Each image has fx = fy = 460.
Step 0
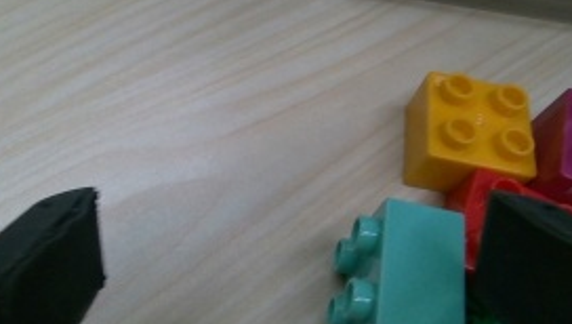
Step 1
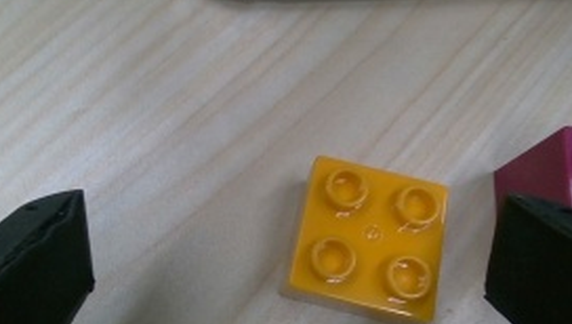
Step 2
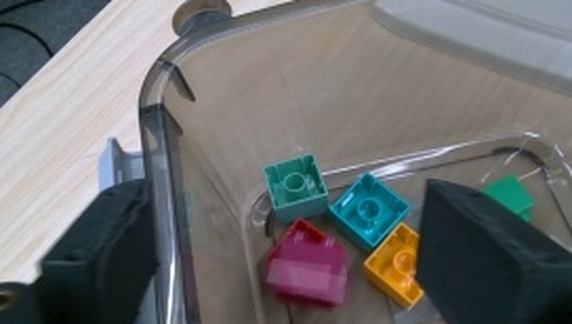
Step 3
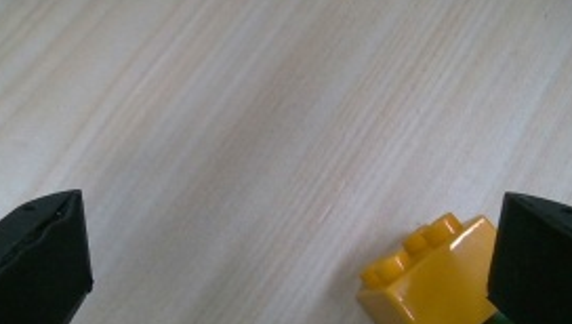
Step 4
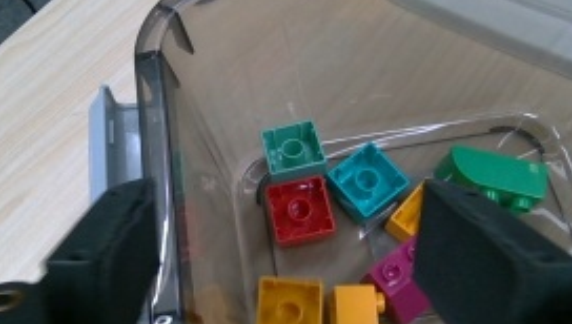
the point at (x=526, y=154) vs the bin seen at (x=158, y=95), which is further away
Farther: the point at (x=526, y=154)

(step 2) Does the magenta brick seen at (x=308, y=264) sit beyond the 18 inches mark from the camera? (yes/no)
No.

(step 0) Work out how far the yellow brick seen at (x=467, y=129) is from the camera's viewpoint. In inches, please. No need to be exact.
Maybe 5 inches.

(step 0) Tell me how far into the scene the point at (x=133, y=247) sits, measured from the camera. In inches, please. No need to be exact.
5 inches, roughly.

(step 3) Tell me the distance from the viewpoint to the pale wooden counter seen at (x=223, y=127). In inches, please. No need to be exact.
About 6 inches.

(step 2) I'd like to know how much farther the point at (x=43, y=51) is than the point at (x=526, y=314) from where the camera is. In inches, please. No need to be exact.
It's 46 inches deeper.

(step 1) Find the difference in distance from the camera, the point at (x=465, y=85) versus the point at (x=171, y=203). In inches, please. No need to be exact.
Depth difference is 1 inch.

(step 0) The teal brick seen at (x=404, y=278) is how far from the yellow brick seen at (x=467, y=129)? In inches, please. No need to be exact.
I get 2 inches.

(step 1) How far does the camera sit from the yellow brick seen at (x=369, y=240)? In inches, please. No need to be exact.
I'd estimate 4 inches.

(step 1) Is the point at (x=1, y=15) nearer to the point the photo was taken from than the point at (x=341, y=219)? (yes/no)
No.

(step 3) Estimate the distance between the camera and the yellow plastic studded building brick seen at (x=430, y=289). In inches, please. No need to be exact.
Maybe 4 inches.

